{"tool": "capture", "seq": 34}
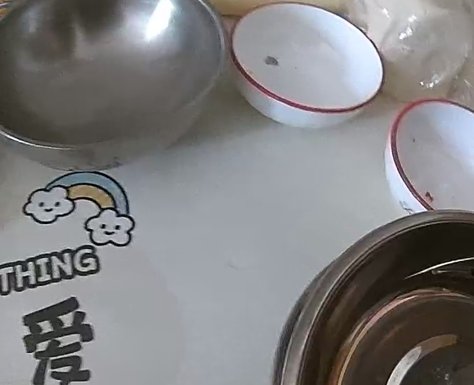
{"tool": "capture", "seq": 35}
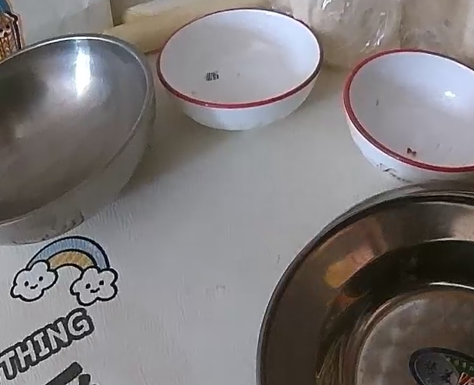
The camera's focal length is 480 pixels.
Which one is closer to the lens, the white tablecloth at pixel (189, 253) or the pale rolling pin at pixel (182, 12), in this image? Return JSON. {"answer": "white tablecloth"}
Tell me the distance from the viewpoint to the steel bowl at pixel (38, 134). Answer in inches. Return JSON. {"answer_in": 9.3}
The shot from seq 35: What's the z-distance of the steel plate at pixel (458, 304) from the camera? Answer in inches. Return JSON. {"answer_in": 6.7}
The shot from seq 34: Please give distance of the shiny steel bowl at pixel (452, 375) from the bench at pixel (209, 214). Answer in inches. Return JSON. {"answer_in": 5.3}
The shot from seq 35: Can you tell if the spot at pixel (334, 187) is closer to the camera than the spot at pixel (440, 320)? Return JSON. {"answer": false}
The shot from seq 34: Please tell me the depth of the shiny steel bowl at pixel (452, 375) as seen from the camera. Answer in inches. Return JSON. {"answer_in": 6.0}
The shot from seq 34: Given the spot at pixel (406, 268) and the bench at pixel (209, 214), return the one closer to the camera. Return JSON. {"answer": "spot at pixel (406, 268)"}
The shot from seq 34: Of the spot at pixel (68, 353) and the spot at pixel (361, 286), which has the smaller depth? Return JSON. {"answer": "spot at pixel (361, 286)"}
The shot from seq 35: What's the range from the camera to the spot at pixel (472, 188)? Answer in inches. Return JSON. {"answer_in": 7.1}
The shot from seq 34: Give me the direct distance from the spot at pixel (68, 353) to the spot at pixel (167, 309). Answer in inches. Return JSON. {"answer_in": 1.9}
